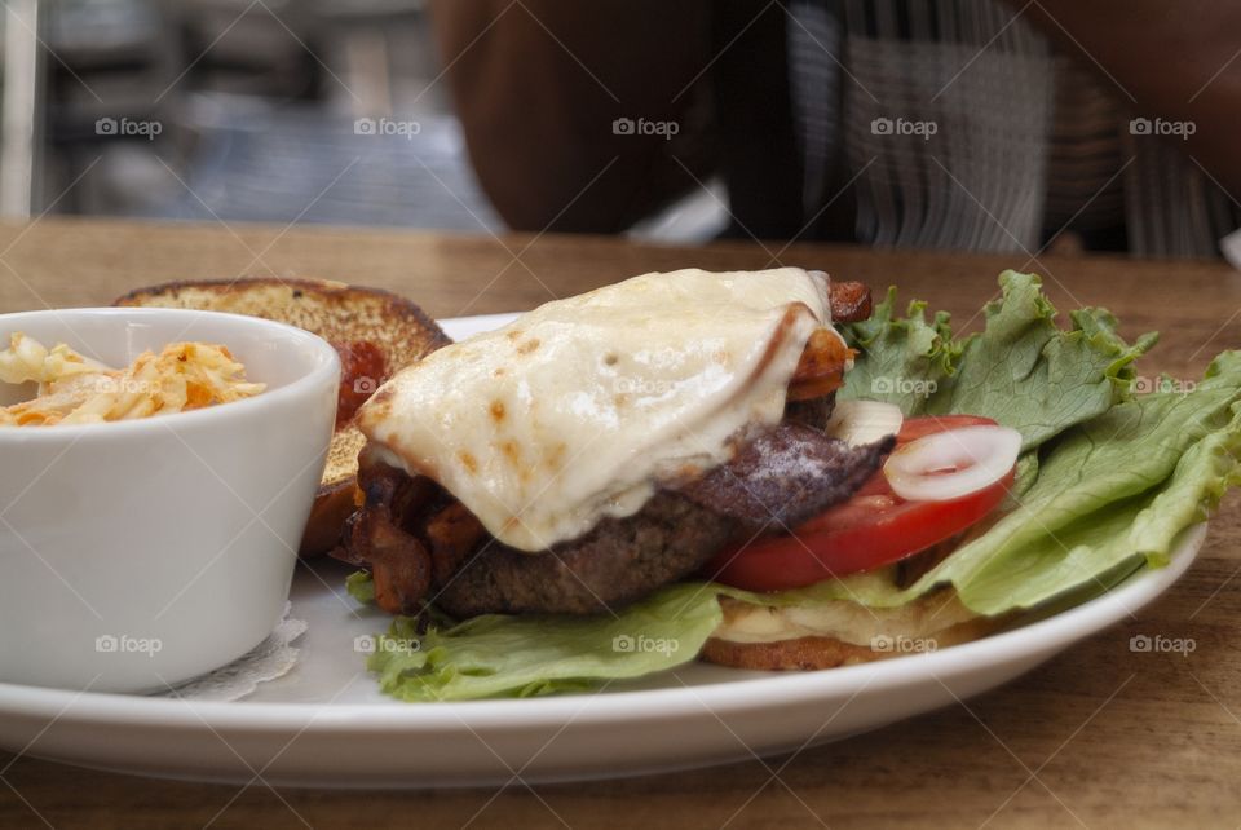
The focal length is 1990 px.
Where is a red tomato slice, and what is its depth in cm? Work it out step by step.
Pixel: (861, 529)
Edge pixels: (716, 581), (1014, 469)
Apparent size = √((1014 - 716)² + (581 - 469)²) = 318 px
Actual size ≈ 6.6 cm
Depth = focal length × actual size / apparent size = 1990 × 6.6 / 318 = 41.3 cm
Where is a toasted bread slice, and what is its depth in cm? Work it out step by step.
Pixel: (336, 329)
Edge pixels: (266, 279), (352, 510)
Apparent size = √((352 - 266)² + (510 - 279)²) = 246 px
Actual size ≈ 6.7 cm
Depth = focal length × actual size / apparent size = 1990 × 6.7 / 246 = 54.2 cm
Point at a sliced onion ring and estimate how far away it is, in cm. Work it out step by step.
Pixel: (952, 463)
Edge pixels: (887, 478), (1020, 444)
Apparent size = √((1020 - 887)² + (478 - 444)²) = 137 px
Actual size ≈ 3.0 cm
Depth = focal length × actual size / apparent size = 1990 × 3.0 / 137 = 43.6 cm
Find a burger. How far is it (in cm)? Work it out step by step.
Pixel: (657, 469)
Edge pixels: (362, 459), (1008, 480)
Apparent size = √((1008 - 362)² + (480 - 459)²) = 646 px
Actual size ≈ 13.3 cm
Depth = focal length × actual size / apparent size = 1990 × 13.3 / 646 = 41.0 cm
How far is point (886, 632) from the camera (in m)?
0.412
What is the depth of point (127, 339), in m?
0.453
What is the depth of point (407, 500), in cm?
42.6
